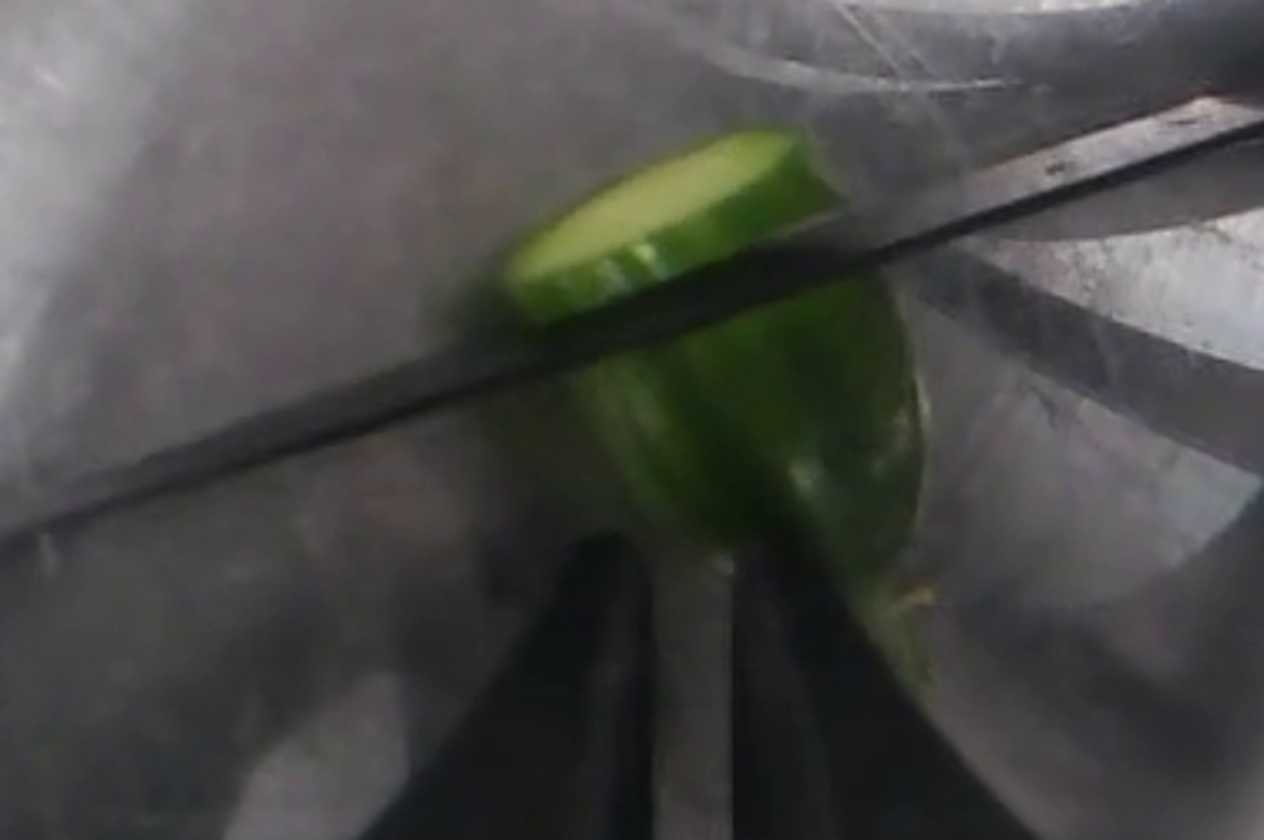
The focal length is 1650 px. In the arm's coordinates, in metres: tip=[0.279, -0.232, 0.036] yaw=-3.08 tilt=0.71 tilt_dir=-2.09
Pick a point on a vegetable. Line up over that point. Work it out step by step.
Vegetable: pixel (764, 398)
Where the gripper would land: (665, 657)
Error right in the picture: about 0.002 m
Error up in the picture: about 0.018 m
Picture right, in the arm's axes = (cos(yaw), sin(yaw)) = (cos(-3.08), sin(-3.08)) = (-0.998, -0.062)
Picture up, in the arm's axes = (-sin(yaw), cos(yaw)) = (0.062, -0.998)
Move = error right * picture right + error up * picture up = 0.002 * (-0.998, -0.062) + 0.018 * (0.062, -0.998) = (-0.001, -0.018) m
Target = tip + move = (0.279, -0.232) + (-0.001, -0.018) = (0.278, -0.250) m
Length of the move = sqrt((-0.001)^2 + (-0.018)^2) = 0.018 m
Lined up before the move (within 0.02 m)? 0.018 < 0.02, so yes
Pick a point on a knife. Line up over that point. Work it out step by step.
Knife: pixel (613, 330)
Where the gripper would land: (665, 657)
Error right in the picture: about -0.008 m
Error up in the picture: about 0.023 m
Picture right, in the arm's axes = (cos(yaw), sin(yaw)) = (cos(-3.08), sin(-3.08)) = (-0.998, -0.062)
Picture up, in the arm's axes = (-sin(yaw), cos(yaw)) = (0.062, -0.998)
Move = error right * picture right + error up * picture up = -0.008 * (-0.998, -0.062) + 0.023 * (0.062, -0.998) = (0.009, -0.022) m
Target = tip + move = (0.279, -0.232) + (0.009, -0.022) = (0.288, -0.254) m
Length of the move = sqrt(0.009^2 + (-0.022)^2) = 0.024 m
Lined up before the move (within 0.02 m)? 0.024 >= 0.02, so no
